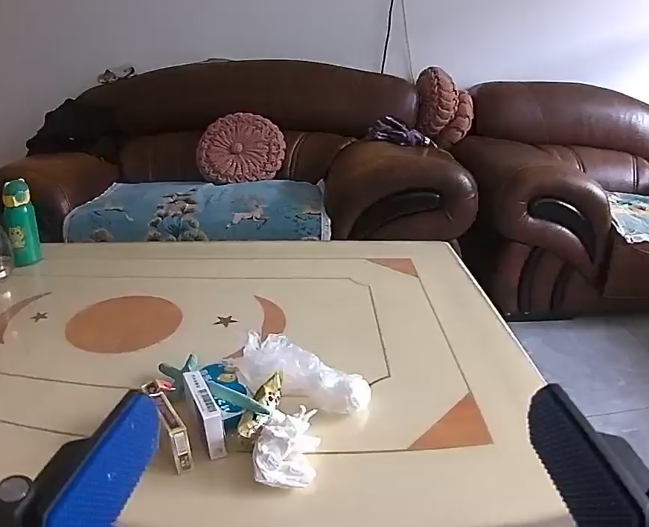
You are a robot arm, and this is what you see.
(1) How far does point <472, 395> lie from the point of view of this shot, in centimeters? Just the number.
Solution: 54.9
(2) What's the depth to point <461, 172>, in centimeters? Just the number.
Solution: 139.8
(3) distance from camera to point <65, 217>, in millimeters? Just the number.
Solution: 1481
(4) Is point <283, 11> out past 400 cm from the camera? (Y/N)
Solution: N
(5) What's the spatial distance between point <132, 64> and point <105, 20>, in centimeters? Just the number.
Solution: 32.4
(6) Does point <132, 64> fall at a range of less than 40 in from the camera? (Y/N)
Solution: N
